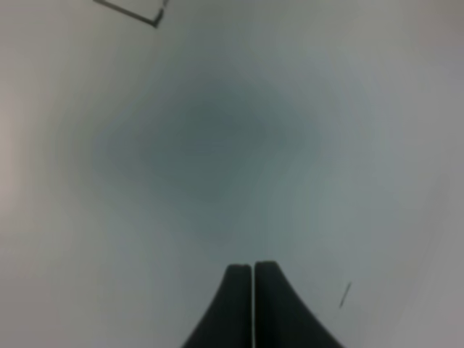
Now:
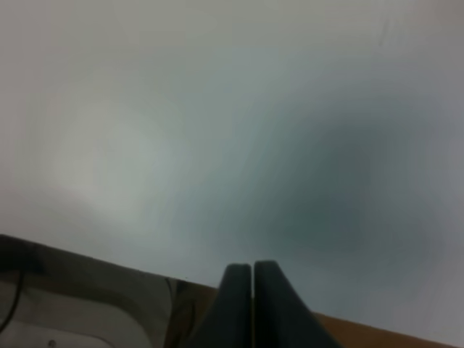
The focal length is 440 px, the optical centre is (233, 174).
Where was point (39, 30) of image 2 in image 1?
out of view
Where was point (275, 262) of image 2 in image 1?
on the gripper
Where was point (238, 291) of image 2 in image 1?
on the gripper
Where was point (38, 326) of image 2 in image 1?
out of view
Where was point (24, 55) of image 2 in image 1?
out of view
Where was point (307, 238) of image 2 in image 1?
out of view
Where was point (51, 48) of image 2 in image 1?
out of view
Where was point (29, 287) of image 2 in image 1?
out of view
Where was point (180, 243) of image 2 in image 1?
out of view
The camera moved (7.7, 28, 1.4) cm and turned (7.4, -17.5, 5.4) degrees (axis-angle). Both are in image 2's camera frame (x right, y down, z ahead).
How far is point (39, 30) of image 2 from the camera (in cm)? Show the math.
In image 1: out of view, so can't triangulate
Depth ≈ 25.9 cm
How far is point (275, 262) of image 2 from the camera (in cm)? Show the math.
In image 1: it moves with the camera, so can't triangulate
Depth ≈ 27.8 cm
